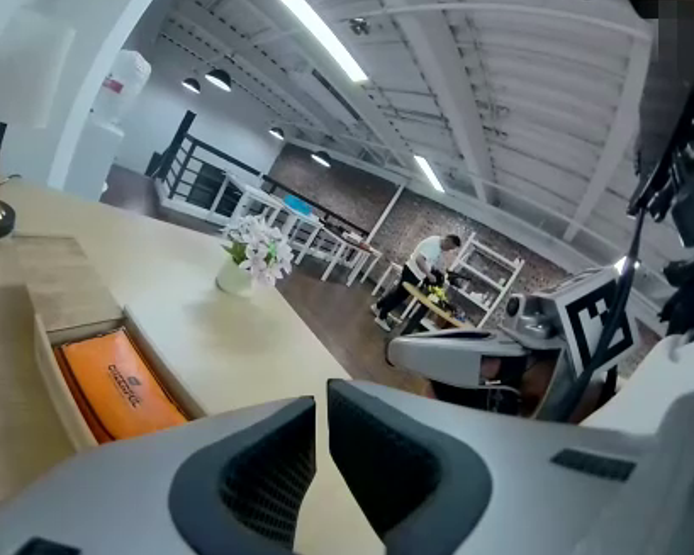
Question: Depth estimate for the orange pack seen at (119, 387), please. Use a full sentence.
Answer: Looking through the camera, the orange pack seen at (119, 387) is about 0.6 ft away.

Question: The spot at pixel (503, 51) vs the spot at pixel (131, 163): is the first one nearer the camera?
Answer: Yep

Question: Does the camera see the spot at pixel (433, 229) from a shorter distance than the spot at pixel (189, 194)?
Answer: Nope

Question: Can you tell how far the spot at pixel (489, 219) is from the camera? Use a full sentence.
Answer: The distance between the camera and the spot at pixel (489, 219) comes out to 14.7 ft.

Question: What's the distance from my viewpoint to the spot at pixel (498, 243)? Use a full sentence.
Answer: Looking through the camera, the spot at pixel (498, 243) is about 14.6 ft away.

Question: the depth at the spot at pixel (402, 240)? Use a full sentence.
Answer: The spot at pixel (402, 240) appears at a camera distance of 16.1 ft.

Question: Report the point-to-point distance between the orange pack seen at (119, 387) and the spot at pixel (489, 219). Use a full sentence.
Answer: The Euclidean distance from the orange pack seen at (119, 387) to the spot at pixel (489, 219) measures 17.5 ft.

